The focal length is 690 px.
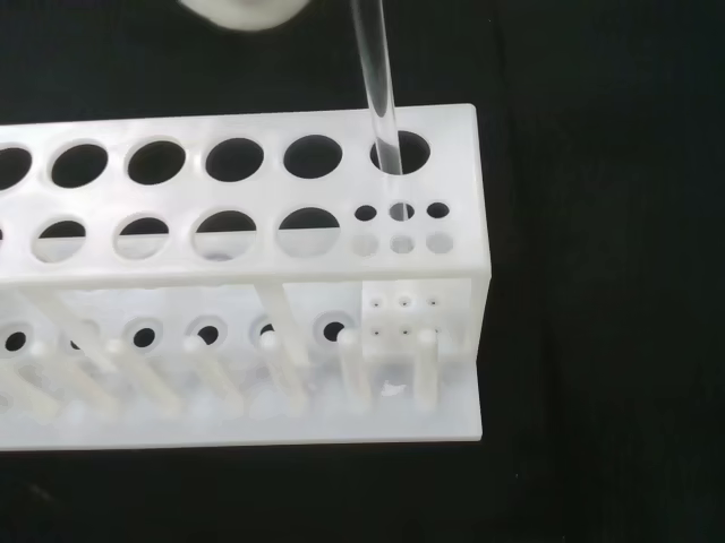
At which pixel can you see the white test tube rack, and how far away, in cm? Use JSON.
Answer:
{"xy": [248, 259], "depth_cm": 22.8}

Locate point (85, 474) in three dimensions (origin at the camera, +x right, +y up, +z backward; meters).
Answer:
(-0.114, -0.083, -0.285)

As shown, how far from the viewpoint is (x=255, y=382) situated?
295 mm

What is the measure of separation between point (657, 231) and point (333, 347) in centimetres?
16.0

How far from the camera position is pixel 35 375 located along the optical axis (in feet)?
0.985

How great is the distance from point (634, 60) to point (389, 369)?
0.223 meters

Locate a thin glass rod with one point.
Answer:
[381,102]

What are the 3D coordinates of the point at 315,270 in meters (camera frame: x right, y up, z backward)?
(-0.016, 0.000, -0.224)

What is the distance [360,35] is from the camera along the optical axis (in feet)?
0.604

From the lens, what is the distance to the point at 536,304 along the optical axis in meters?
0.309

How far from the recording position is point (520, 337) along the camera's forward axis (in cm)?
30.1

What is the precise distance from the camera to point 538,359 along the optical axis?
0.972 feet

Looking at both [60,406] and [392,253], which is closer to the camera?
[392,253]

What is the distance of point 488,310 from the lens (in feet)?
1.013

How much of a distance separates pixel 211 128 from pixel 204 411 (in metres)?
0.117

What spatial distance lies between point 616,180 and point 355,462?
0.606 ft

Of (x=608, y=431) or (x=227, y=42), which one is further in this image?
(x=227, y=42)

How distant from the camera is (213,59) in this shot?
1.297 feet

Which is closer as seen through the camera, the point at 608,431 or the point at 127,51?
the point at 608,431
